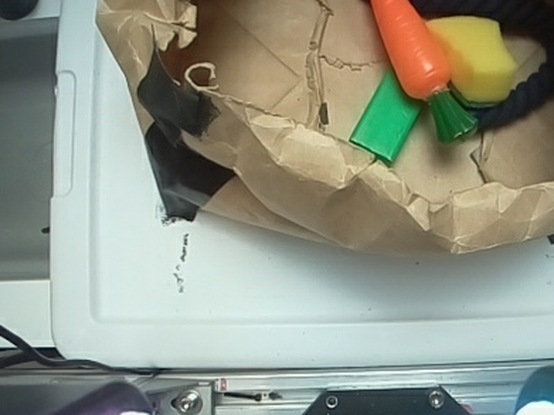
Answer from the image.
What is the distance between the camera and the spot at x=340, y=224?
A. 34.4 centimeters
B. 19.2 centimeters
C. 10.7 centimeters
B.
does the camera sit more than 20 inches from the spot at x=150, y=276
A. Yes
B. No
B.
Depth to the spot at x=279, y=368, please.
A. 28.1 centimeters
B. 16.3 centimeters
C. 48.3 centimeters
A.
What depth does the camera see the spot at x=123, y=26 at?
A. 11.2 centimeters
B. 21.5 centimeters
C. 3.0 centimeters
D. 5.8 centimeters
B.
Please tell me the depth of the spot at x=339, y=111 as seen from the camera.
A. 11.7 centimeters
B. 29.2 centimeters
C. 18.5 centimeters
B.
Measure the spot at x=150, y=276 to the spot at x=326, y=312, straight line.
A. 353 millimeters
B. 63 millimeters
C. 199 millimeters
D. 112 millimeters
D.
